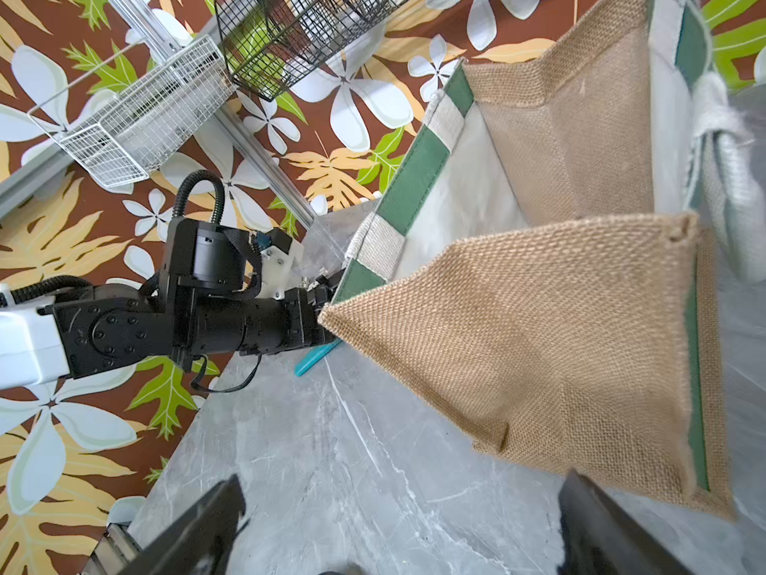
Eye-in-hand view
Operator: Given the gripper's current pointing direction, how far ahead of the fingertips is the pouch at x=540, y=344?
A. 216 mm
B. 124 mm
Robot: B
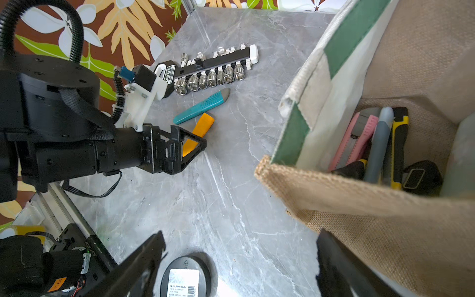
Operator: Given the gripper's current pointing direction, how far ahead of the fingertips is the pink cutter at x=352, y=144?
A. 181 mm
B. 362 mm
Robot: A
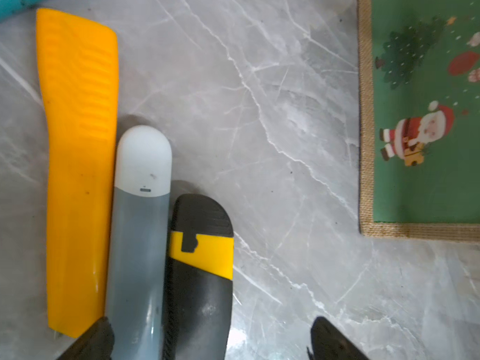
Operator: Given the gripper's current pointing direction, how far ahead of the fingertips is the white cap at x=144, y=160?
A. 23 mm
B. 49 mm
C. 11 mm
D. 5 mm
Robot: B
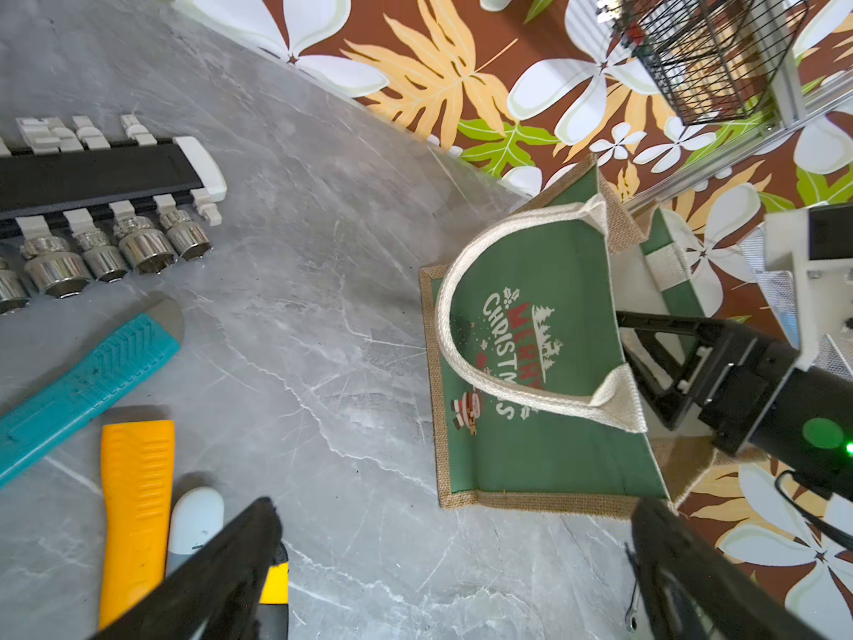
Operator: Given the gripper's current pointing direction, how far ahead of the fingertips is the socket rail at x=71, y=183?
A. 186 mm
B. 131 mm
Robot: A
